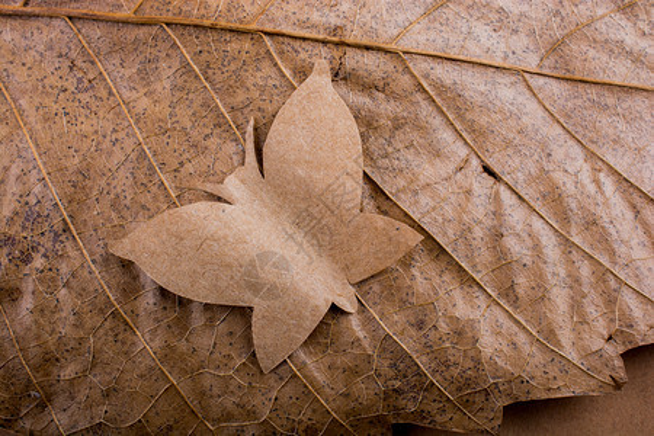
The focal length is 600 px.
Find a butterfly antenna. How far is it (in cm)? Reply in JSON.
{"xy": [250, 147], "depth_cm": 14.0}
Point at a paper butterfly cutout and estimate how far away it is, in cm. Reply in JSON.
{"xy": [279, 227], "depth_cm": 14.0}
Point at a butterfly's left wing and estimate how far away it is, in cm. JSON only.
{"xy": [196, 252], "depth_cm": 13.7}
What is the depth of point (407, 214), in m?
0.142
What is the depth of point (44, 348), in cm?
14.3
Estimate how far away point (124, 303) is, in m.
0.143
